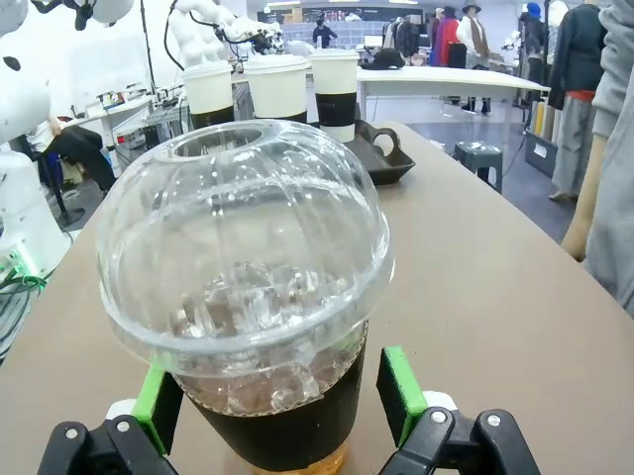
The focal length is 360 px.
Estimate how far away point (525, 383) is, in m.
0.206
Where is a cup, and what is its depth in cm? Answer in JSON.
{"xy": [333, 64], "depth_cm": 55.0}
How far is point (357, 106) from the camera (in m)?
0.663
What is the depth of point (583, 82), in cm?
173.2
